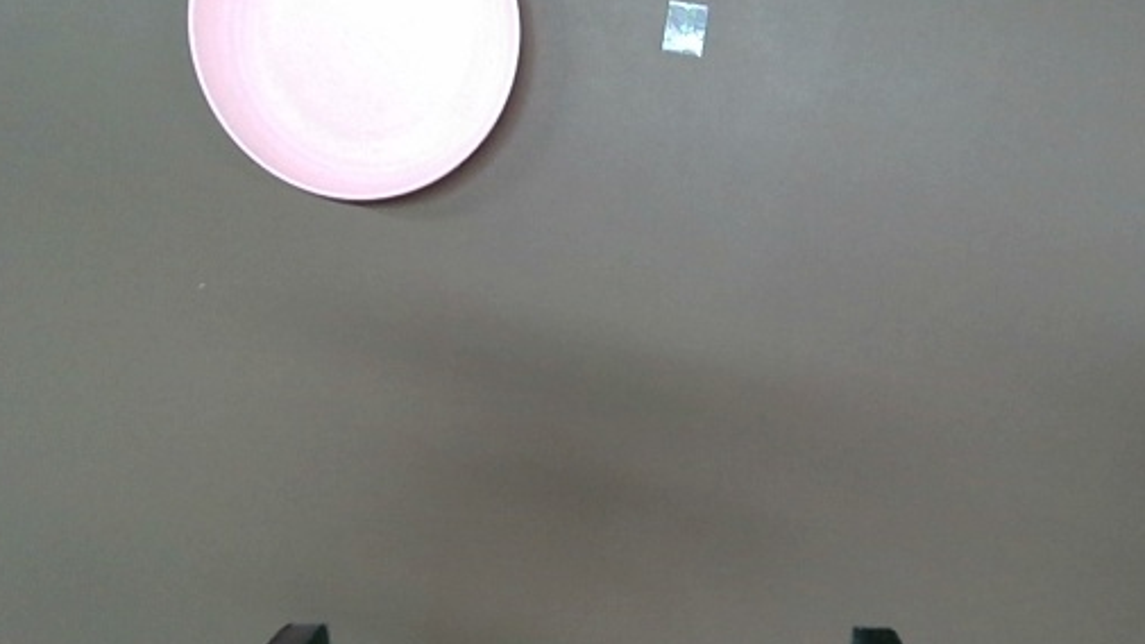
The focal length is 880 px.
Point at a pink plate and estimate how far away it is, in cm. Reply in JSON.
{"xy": [354, 26], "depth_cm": 53.2}
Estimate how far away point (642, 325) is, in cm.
55.6
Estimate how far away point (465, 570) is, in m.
0.586
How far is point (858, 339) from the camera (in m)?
0.551
